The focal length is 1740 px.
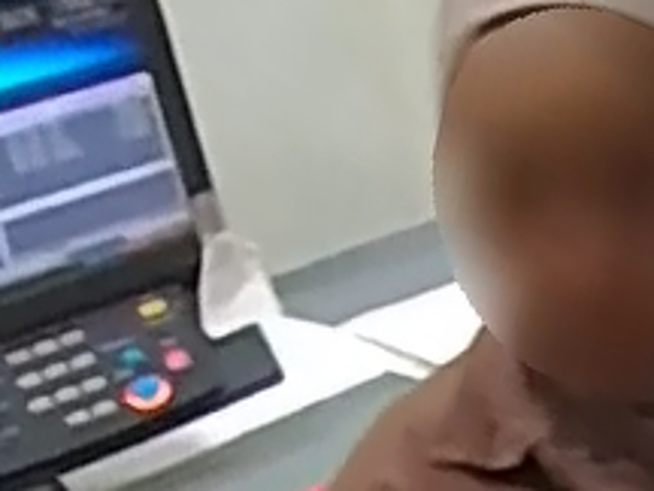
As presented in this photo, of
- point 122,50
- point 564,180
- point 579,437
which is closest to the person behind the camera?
point 564,180

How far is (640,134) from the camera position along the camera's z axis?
70.6 cm

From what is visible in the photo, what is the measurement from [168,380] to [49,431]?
10.0 cm

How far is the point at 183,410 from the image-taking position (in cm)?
141.8

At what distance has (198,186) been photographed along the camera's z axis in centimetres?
141.4

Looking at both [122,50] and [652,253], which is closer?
[652,253]

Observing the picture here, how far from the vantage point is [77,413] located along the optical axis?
4.420 ft

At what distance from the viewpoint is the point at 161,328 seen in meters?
1.385

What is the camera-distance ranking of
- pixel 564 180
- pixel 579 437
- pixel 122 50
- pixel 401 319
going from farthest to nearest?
pixel 401 319, pixel 122 50, pixel 579 437, pixel 564 180

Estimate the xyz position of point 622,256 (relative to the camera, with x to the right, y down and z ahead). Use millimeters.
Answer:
(125, 4, 735)

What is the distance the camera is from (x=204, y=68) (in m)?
2.243

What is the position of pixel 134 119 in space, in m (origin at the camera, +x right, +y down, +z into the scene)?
(-0.149, -0.098, 1.372)

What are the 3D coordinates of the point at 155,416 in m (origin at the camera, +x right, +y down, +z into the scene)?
(-0.137, 0.137, 1.403)

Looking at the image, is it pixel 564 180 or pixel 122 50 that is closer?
pixel 564 180

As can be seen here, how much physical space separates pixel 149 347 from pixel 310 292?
41.1 cm

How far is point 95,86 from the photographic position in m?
1.367

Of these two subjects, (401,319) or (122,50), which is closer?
(122,50)

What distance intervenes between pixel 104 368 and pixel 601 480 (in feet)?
2.154

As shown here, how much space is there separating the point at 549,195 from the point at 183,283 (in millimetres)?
691

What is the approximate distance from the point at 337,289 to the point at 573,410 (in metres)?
0.995

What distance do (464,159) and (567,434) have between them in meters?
0.140

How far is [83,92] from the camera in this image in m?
1.383

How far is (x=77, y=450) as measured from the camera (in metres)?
1.360
